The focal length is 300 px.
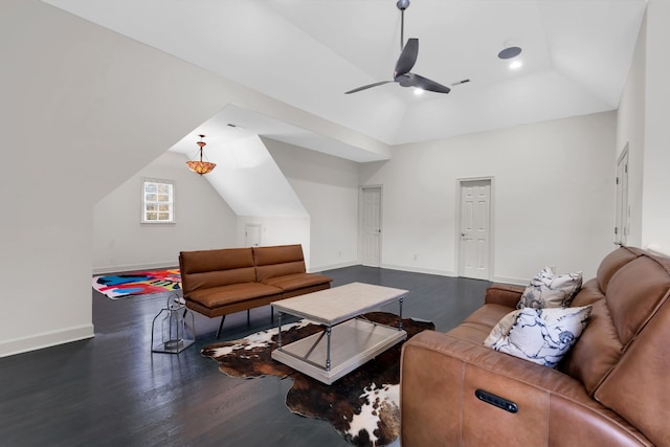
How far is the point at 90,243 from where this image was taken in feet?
10.4

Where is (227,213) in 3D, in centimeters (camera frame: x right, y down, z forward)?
(-306, -30, 869)

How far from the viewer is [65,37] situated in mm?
2801

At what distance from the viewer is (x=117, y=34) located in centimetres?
309

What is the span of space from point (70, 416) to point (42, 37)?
310 cm

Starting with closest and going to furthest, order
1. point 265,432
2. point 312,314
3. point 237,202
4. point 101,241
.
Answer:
1. point 265,432
2. point 312,314
3. point 101,241
4. point 237,202

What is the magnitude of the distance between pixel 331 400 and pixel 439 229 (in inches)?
208

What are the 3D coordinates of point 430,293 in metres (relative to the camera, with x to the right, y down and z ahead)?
(1.58, 1.16, 5.03)

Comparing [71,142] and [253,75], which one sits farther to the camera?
[253,75]

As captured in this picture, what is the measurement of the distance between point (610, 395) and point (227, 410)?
1995mm

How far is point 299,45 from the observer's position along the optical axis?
4.04 m

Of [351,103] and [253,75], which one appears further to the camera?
[351,103]

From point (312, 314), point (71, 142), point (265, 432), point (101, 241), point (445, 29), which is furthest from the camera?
point (101, 241)

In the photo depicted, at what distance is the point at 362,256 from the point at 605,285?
6311mm

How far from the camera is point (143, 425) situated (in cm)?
183

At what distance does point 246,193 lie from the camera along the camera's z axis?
296 inches

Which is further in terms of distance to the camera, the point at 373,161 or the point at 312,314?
the point at 373,161

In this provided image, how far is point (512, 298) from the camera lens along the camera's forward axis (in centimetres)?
267

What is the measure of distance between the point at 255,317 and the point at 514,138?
220 inches

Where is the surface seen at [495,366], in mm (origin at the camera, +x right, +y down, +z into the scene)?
(671, 599, 1271)

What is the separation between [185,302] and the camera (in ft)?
10.9

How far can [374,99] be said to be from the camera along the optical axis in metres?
5.73

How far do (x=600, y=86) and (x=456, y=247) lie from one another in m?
3.47
